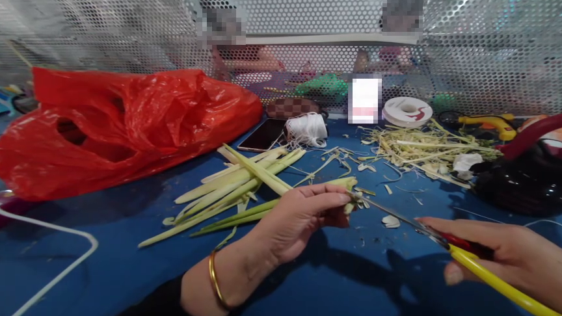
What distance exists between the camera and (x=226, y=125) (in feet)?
1.492

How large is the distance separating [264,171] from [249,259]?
190 mm

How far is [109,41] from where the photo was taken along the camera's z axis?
1.353 metres

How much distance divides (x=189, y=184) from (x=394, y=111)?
473mm

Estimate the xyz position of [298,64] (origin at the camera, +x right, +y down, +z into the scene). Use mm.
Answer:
(85, -633, 974)

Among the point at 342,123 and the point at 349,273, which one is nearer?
the point at 349,273

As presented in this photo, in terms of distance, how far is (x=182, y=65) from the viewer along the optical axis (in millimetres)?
1319

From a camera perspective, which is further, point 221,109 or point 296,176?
point 221,109

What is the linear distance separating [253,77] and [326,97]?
50.9 cm

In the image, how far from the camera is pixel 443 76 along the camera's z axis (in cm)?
44.7

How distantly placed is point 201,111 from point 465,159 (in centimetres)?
50.9

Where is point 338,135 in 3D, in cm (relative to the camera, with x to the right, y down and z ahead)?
(14.5, -7.4, 48.1)

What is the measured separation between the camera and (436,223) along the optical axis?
0.621ft

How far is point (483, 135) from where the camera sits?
0.373m

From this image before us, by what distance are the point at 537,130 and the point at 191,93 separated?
48.7cm

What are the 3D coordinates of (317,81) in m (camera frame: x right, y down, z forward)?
(0.111, -0.314, 0.591)

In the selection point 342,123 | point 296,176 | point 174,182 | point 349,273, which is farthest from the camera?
point 342,123

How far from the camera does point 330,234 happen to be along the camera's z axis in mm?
286

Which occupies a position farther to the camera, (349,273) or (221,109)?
(221,109)

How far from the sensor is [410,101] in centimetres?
43.1

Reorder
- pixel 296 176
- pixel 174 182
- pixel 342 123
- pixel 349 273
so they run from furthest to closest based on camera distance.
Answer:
pixel 342 123 → pixel 174 182 → pixel 296 176 → pixel 349 273

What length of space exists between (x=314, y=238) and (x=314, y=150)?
0.755 feet

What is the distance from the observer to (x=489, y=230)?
14.8 cm
